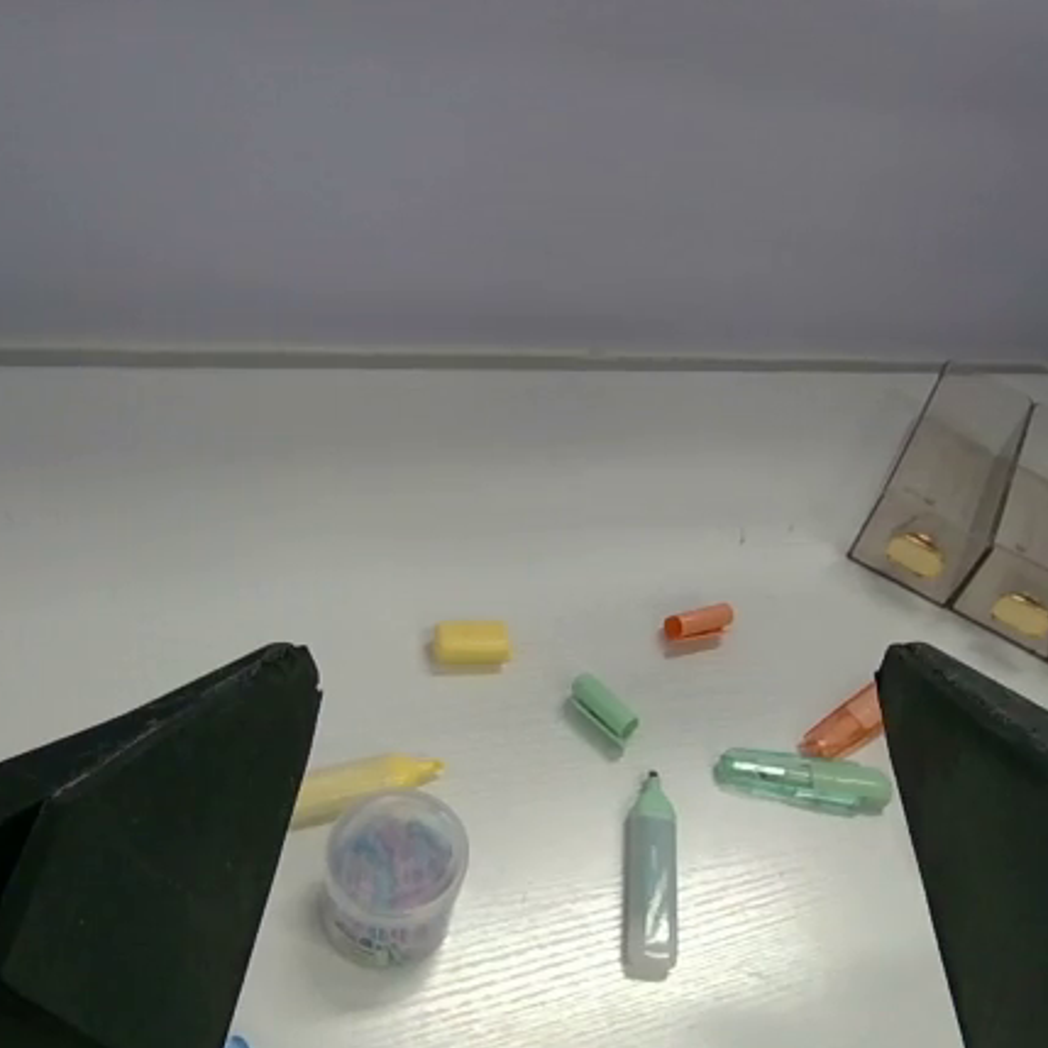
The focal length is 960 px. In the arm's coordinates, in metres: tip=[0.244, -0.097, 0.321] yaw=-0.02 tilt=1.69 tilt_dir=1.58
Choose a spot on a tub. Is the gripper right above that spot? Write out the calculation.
Tub: pixel (396, 875)
Spot straight below the gripper: below the picture
Gap right in the picture ≈ -0.028 m
Gap up in the picture ≈ 0.094 m
Picture right, in the arm's axes = (cos(yaw), sin(yaw)) = (cos(-0.02), sin(-0.02)) = (1.000, -0.020)
Picture up, in the arm's axes = (-sin(yaw), cos(yaw)) = (0.020, 1.000)
Move = gap right × picture right + gap up × picture up = -0.028 × (1.000, -0.020) + 0.094 × (0.020, 1.000) = (-0.026, 0.095) m
New position = tip + move = (0.244, -0.097) + (-0.026, 0.095) = (0.218, -0.002) m
Length of the move = √((-0.026)² + 0.095²) = 0.098 m
Lined up (within 0.02 m)? 0.098 ≥ 0.02, so no
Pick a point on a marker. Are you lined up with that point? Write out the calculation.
Marker: pixel (648, 873)
Spot straight below the gripper: below the picture
Gap right in the picture ≈ 0.089 m
Gap up in the picture ≈ 0.130 m
Picture right, in the arm's axes = (cos(yaw), sin(yaw)) = (cos(-0.02), sin(-0.02)) = (1.000, -0.020)
Picture up, in the arm's axes = (-sin(yaw), cos(yaw)) = (0.020, 1.000)
Move = gap right × picture right + gap up × picture up = 0.089 × (1.000, -0.020) + 0.130 × (0.020, 1.000) = (0.092, 0.128) m
New position = tip + move = (0.244, -0.097) + (0.092, 0.128) = (0.336, 0.031) m
Length of the move = √(0.092² + 0.128²) = 0.158 m
Lined up (within 0.02 m)? 0.158 ≥ 0.02, so no
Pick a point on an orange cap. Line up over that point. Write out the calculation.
Orange cap: pixel (697, 619)
Spot straight below the gripper: below the picture
Gap right in the picture ≈ 0.118 m
Gap up in the picture ≈ 0.287 m
Picture right, in the arm's axes = (cos(yaw), sin(yaw)) = (cos(-0.02), sin(-0.02)) = (1.000, -0.020)
Picture up, in the arm's axes = (-sin(yaw), cos(yaw)) = (0.020, 1.000)
Move = gap right × picture right + gap up × picture up = 0.118 × (1.000, -0.020) + 0.287 × (0.020, 1.000) = (0.124, 0.285) m
New position = tip + move = (0.244, -0.097) + (0.124, 0.285) = (0.368, 0.188) m
Length of the move = √(0.124² + 0.285²) = 0.311 m
Already lined up (within 0.02 m)? 0.311 ≥ 0.02, so no
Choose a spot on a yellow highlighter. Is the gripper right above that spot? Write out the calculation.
Yellow highlighter: pixel (365, 785)
Spot straight below the gripper: below the picture
Gap right in the picture ≈ -0.050 m
Gap up in the picture ≈ 0.154 m
Picture right, in the arm's axes = (cos(yaw), sin(yaw)) = (cos(-0.02), sin(-0.02)) = (1.000, -0.020)
Picture up, in the arm's axes = (-sin(yaw), cos(yaw)) = (0.020, 1.000)
Move = gap right × picture right + gap up × picture up = -0.050 × (1.000, -0.020) + 0.154 × (0.020, 1.000) = (-0.047, 0.155) m
New position = tip + move = (0.244, -0.097) + (-0.047, 0.155) = (0.197, 0.058) m
Length of the move = √((-0.047)² + 0.155²) = 0.162 m
Lined up (within 0.02 m)? 0.162 ≥ 0.02, so no
